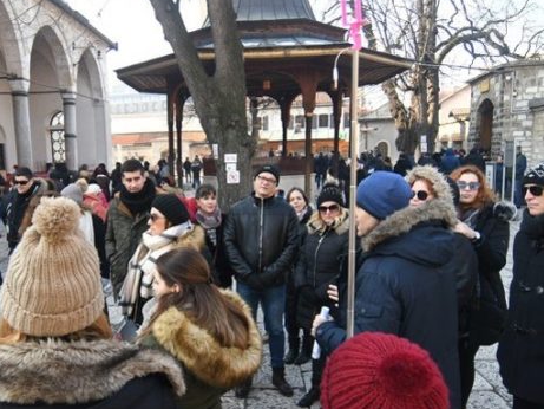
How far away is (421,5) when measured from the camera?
19272 millimetres

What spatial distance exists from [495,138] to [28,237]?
21612mm

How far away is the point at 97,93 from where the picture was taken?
2822 centimetres

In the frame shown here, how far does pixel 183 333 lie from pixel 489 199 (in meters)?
2.76

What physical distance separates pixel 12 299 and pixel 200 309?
0.96 m

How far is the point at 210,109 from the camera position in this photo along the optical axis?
7.45 meters

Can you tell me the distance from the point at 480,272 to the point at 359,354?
245cm

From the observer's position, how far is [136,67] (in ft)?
39.3

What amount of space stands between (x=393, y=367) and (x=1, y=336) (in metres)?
0.99

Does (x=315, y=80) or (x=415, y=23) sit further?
(x=415, y=23)

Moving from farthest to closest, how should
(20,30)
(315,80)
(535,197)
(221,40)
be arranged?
(20,30) > (315,80) > (221,40) > (535,197)

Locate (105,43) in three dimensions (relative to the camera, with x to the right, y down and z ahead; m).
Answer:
(-9.32, -8.99, 28.41)

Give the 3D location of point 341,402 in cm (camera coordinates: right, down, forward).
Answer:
(15, 45, 117)

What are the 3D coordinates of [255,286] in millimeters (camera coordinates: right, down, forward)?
(-146, 695, 4334)

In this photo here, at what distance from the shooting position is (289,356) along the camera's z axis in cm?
486

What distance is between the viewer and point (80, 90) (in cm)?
2831

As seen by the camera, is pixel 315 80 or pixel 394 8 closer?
pixel 315 80

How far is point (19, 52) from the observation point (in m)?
17.1

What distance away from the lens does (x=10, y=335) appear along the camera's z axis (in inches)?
49.5

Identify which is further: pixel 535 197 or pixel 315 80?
pixel 315 80

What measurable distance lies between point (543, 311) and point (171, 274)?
5.92 feet

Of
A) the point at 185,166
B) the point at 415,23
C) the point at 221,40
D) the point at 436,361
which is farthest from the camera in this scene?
the point at 185,166

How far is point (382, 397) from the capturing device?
1.12 meters
